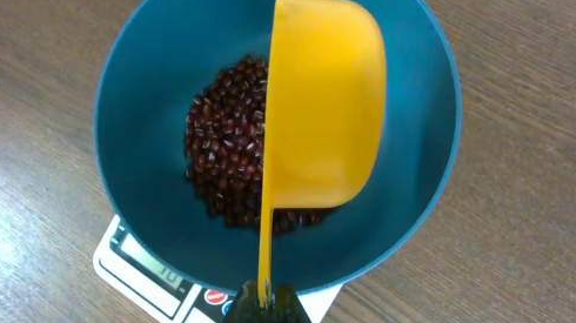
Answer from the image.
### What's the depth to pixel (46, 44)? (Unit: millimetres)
309

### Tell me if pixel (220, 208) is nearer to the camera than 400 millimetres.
yes

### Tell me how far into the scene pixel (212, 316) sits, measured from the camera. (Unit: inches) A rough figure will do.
10

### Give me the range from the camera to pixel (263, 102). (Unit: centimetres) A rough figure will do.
23

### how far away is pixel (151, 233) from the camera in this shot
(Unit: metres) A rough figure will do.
0.18

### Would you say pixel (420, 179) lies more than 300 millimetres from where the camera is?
no

